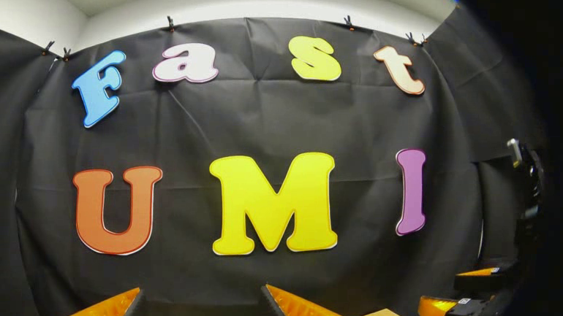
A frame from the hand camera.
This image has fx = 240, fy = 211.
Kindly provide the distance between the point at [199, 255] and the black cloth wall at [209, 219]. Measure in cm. Roughly 11.7 centimeters.
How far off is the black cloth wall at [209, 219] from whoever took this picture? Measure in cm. The depth is 57.7 centimeters.
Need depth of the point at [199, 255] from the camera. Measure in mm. Estimated at 534 millimeters.
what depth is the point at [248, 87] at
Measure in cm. Estimated at 76.0 centimeters.
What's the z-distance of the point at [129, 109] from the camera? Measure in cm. Somewhere near 66.9 centimeters.
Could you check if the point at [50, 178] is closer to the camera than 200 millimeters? no
